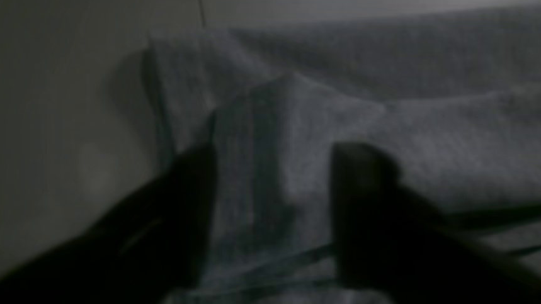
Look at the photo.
What's the distance to the spot at column 25, row 70 from the camera position?
A: 16.3 cm B: 8.2 cm C: 4.1 cm D: 32.6 cm
Answer:
A
What's the camera depth reading for the spot at column 172, row 49?
A: 16.9 cm B: 11.7 cm
Answer:
A
Depth of the spot at column 33, row 133 from the viewer?
A: 4.8 cm B: 10.7 cm C: 16.0 cm D: 7.1 cm
Answer:
C
farther from camera: the spot at column 168, row 46 than the spot at column 329, row 5?
A: No B: Yes
Answer:
A
Find the depth of the spot at column 130, row 84.
A: 16.8 cm B: 107.2 cm C: 57.8 cm D: 31.2 cm
Answer:
A
What distance separates the spot at column 109, row 37 from the camera?
A: 9.0 cm B: 4.7 cm C: 17.1 cm
Answer:
C
